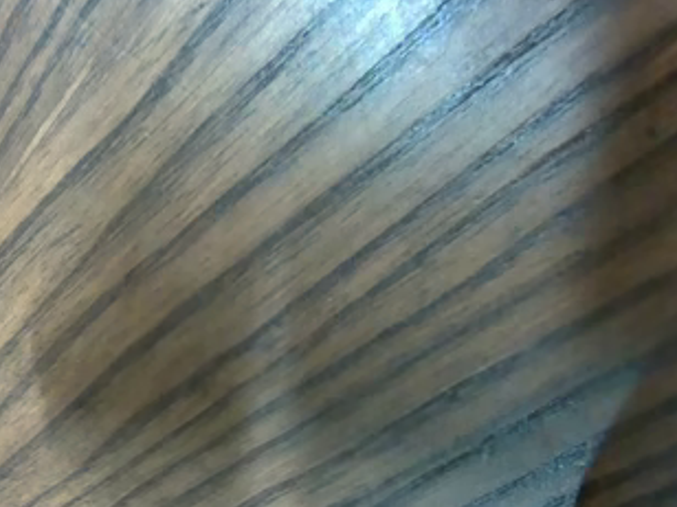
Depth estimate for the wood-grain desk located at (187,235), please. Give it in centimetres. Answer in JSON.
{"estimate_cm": 10.2}
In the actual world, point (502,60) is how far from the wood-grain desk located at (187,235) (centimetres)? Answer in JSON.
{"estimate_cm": 4.7}
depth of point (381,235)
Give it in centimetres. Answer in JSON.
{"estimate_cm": 9.5}
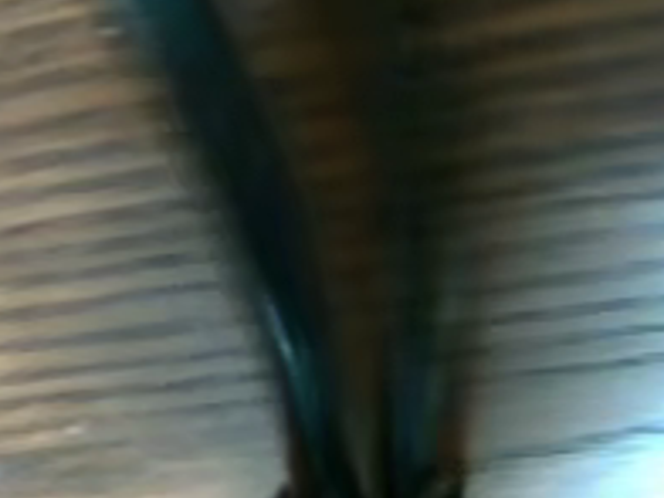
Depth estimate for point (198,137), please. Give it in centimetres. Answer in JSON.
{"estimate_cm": 7.5}
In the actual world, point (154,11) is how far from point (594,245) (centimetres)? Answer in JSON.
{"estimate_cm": 3.3}
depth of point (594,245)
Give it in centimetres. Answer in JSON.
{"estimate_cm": 7.5}
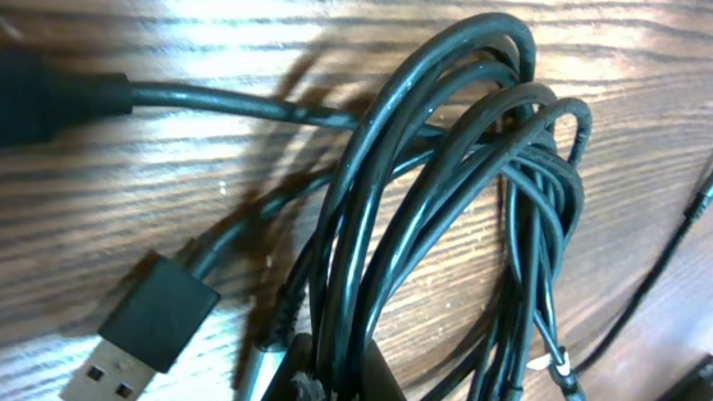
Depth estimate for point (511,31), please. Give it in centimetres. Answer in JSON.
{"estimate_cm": 9.7}
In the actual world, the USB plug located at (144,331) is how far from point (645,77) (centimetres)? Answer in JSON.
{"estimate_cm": 19.1}
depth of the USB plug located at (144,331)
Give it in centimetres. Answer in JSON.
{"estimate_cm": 7.6}
